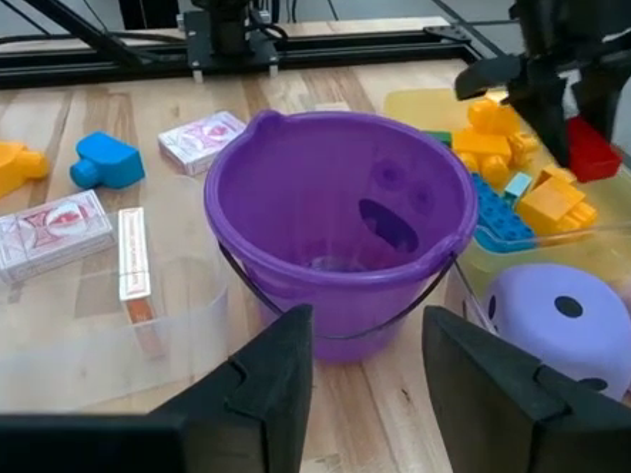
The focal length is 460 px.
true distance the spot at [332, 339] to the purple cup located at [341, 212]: 0.129 meters
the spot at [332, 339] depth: 0.289 meters
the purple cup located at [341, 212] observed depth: 0.387 meters
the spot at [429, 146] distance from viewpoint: 0.322 meters
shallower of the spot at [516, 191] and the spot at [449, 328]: the spot at [449, 328]
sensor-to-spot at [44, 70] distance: 0.632 meters
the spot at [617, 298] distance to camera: 0.290 meters
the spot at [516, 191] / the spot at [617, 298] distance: 0.178 meters
